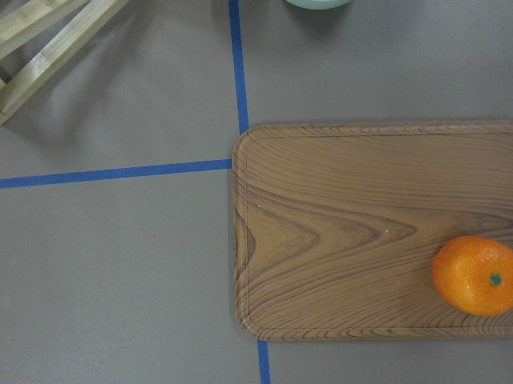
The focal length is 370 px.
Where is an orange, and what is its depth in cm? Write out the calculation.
Position in the image: (473, 267)
Opposite edges: (472, 236), (472, 314)
Apparent span = 314 - 236 = 78 px
Real span: about 6.9 cm
Distance = focal length * real span / apparent span = 370 * 6.9 / 78 = 32.7 cm
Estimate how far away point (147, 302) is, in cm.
38.5
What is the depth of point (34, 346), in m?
0.387
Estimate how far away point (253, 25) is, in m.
0.391
